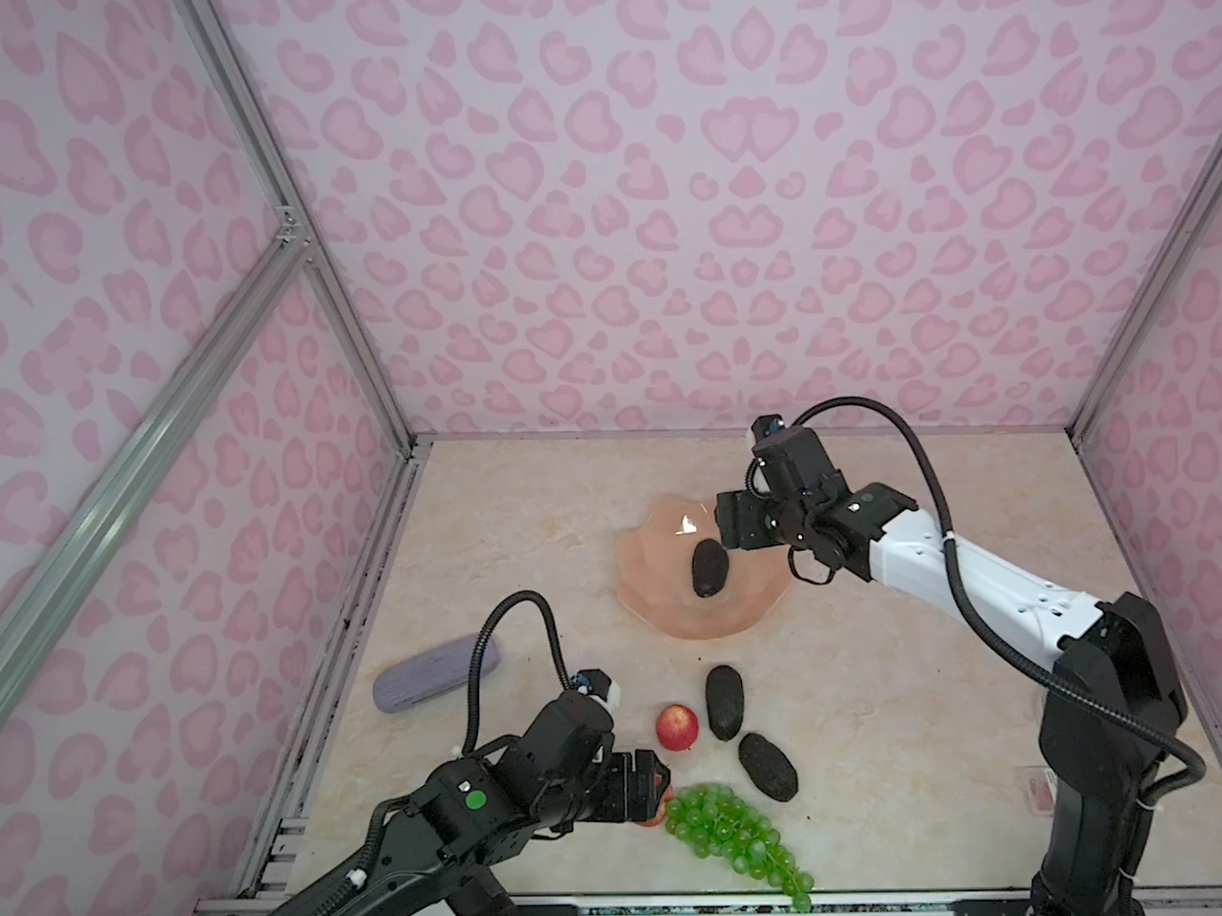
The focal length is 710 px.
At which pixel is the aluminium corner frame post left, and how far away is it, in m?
(374, 361), 1.132 m
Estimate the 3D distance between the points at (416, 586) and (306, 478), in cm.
21.6
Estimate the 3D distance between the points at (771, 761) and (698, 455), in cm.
54.2
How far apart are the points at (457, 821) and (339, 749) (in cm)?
45.2
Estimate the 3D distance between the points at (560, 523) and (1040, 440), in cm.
83.2
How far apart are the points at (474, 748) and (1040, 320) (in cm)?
100.0
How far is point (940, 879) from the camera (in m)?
0.790
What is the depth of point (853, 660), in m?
0.959
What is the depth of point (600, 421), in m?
1.255
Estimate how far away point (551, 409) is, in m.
1.234
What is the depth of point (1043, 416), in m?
1.254
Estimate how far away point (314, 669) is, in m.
1.013
